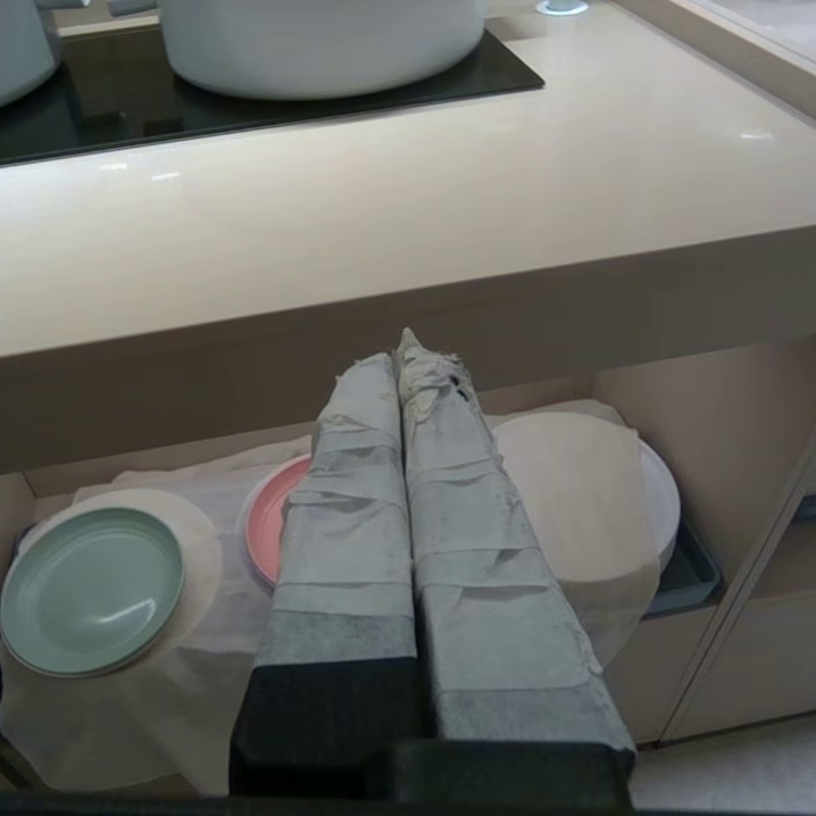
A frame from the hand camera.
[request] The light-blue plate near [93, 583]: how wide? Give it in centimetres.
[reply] Approximately 19.0 cm.
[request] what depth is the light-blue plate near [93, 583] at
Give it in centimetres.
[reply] The depth is 77.1 cm.
